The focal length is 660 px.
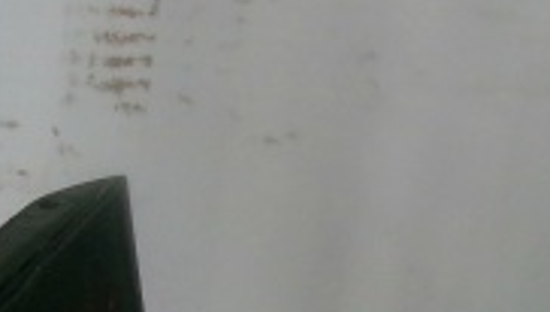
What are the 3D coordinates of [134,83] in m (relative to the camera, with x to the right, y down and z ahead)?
(-0.065, -0.034, 0.324)

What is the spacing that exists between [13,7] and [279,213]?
0.16 metres

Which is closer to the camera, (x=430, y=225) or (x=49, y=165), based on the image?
(x=430, y=225)

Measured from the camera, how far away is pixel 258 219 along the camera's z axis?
318 mm

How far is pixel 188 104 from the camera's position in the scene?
12.64 inches

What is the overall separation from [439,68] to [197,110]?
0.12m

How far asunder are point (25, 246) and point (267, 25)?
0.803 ft

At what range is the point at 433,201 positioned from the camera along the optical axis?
0.998 feet

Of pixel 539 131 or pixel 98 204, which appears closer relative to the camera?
pixel 98 204

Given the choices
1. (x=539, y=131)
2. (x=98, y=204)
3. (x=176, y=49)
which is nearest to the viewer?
(x=98, y=204)

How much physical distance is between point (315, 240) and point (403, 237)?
42 millimetres

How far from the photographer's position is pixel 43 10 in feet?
1.08

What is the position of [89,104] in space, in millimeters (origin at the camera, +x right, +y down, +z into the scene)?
(-87, -24, 328)

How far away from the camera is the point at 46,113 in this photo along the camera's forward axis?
33.1 centimetres

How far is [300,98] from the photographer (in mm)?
313

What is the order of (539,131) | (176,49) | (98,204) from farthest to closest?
(176,49), (539,131), (98,204)

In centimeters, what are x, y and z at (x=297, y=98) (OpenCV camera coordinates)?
(1.2, -2.7, 31.3)

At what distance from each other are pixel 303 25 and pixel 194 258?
123mm

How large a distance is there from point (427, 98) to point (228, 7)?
10.3cm

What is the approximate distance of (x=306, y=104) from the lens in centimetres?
31.2

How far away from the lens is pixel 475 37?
29.9cm

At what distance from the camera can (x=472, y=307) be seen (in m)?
0.30
